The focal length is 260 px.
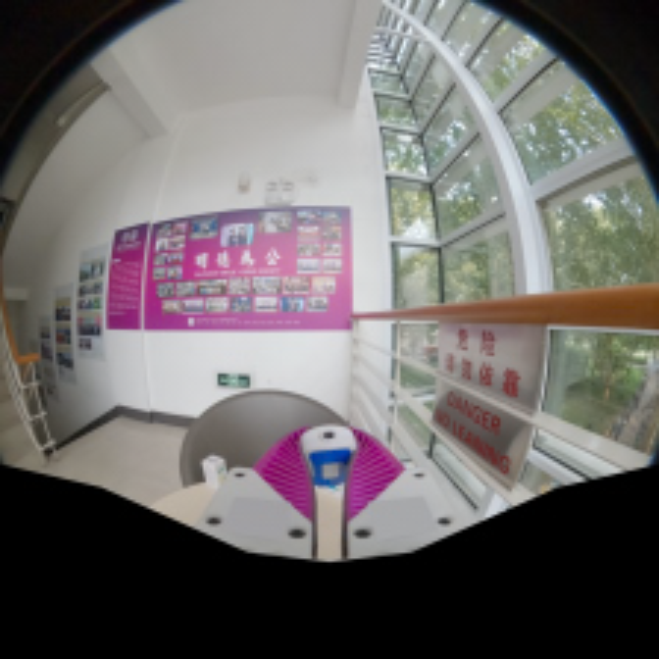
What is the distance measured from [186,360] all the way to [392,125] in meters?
3.60

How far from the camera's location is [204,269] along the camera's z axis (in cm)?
223.7

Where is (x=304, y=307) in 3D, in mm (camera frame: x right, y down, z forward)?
(-231, -193, 2339)

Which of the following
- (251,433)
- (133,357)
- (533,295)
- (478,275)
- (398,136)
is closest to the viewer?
(533,295)

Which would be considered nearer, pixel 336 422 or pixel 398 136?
pixel 336 422

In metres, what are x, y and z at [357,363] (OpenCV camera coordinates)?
(0.241, 0.303, 2.232)

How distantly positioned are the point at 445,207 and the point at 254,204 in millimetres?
1950

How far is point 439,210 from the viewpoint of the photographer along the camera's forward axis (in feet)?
7.97

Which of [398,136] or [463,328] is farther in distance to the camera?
[398,136]

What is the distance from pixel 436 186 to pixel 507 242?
1.35 m

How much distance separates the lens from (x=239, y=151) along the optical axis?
2189 millimetres

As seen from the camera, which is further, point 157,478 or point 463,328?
point 157,478

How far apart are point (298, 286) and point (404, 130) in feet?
7.98

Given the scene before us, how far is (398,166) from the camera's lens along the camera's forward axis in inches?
97.93

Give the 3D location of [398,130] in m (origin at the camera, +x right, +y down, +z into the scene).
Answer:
(0.862, -2.479, 2.419)

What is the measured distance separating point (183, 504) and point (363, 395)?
1977 millimetres

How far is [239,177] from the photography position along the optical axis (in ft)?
7.23

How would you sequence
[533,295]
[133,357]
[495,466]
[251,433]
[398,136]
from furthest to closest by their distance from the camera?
[398,136] > [133,357] > [251,433] > [495,466] > [533,295]

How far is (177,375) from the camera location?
2291mm

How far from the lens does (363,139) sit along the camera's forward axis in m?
2.29

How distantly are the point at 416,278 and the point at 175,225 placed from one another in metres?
2.62

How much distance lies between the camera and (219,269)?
7.389 ft

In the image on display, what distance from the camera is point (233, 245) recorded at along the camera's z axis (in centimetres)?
224.8
